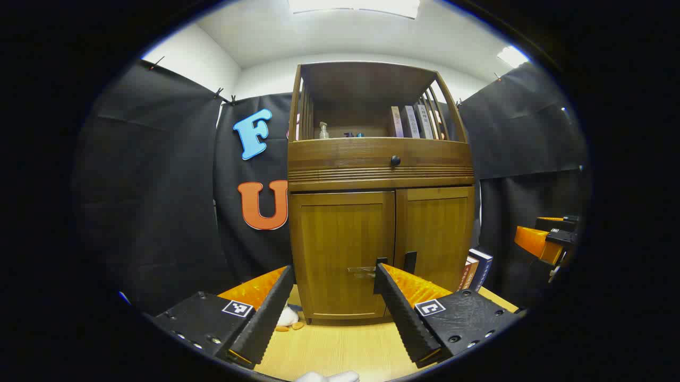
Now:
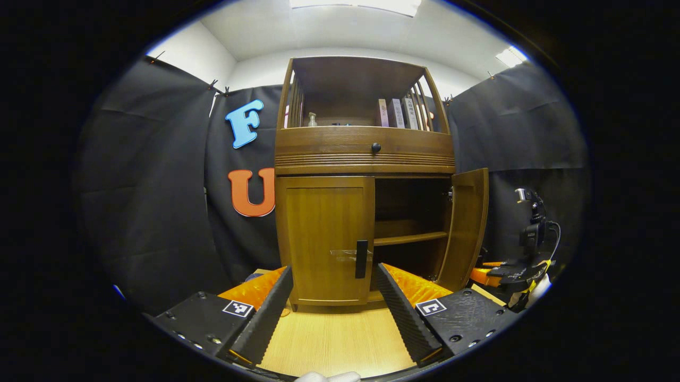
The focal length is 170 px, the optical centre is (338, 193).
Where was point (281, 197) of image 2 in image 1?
[296, 214]
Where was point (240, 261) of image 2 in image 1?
[251, 272]
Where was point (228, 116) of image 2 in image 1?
[236, 127]
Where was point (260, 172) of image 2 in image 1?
[271, 184]
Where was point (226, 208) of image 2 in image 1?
[236, 221]
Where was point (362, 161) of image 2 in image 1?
[380, 175]
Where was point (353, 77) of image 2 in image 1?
[364, 84]
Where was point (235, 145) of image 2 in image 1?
[244, 156]
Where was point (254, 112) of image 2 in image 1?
[263, 121]
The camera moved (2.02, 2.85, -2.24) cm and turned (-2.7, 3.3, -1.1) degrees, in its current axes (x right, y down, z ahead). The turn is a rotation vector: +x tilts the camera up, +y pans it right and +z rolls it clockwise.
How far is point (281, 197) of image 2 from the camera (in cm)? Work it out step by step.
In image 1: (296, 214)
Lens distortion: small
Without the rotation = (296, 214) rotated by (2.7, -3.3, 1.1) degrees = (285, 205)
Disparity in y = 205 - 197 = 8 px, too small to triangulate
Depth ≈ 44.1 cm
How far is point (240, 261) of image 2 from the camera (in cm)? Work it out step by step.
In image 1: (251, 272)
Lens distortion: too large to triangulate
Depth ≈ 86.6 cm
